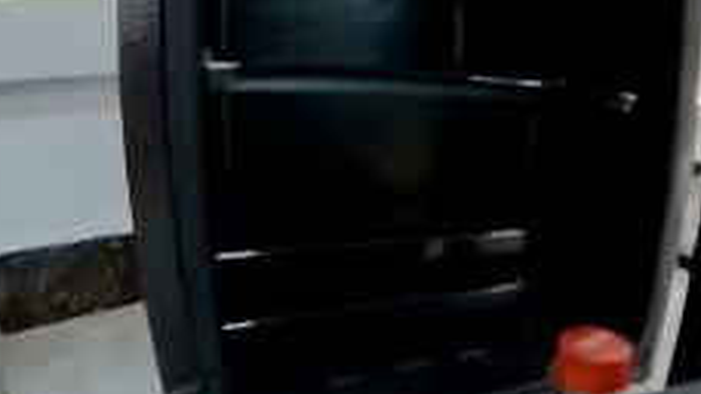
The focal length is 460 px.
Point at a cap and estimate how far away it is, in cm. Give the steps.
Location: (594, 358)
Edge pixels: (554, 361), (631, 361)
Span in the image = 631 - 554 = 77 px
Physical span ≈ 2.8 cm
Depth = focal length · physical span / span in the image = 460 · 2.8 / 77 = 16.7 cm
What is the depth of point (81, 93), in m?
0.475
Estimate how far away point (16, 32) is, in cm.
39.7
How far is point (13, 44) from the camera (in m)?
0.399
